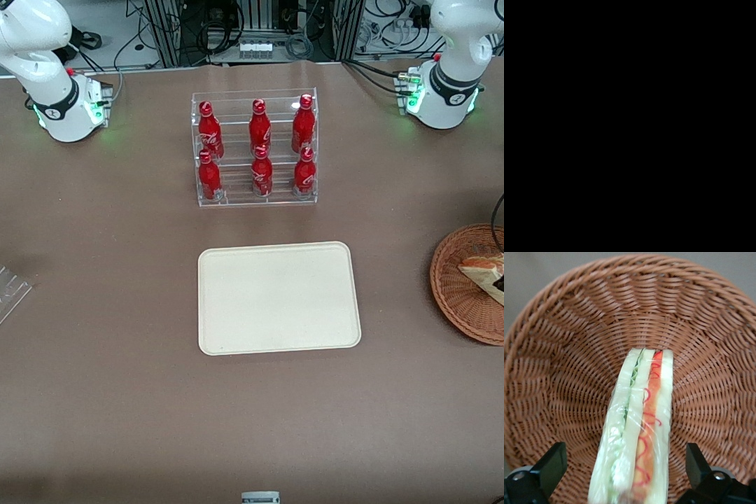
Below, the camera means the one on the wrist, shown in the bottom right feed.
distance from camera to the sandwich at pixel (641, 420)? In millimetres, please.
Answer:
Approximately 160 millimetres.
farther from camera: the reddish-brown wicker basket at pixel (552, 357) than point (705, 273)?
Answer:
Yes.
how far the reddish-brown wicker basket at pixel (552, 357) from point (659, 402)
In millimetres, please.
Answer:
Approximately 136 millimetres.
